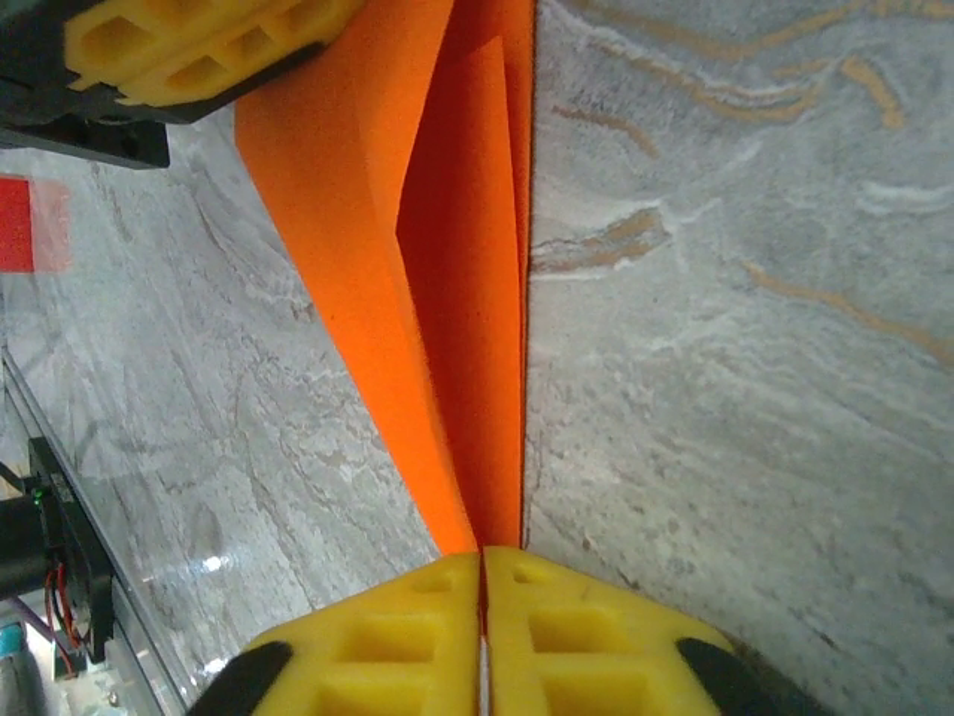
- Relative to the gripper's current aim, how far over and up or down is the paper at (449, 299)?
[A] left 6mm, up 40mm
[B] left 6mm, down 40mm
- A
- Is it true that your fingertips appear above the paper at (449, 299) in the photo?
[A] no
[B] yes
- A
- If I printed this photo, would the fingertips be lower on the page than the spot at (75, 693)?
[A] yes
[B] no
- B
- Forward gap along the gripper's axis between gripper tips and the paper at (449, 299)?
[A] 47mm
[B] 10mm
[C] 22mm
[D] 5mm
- C
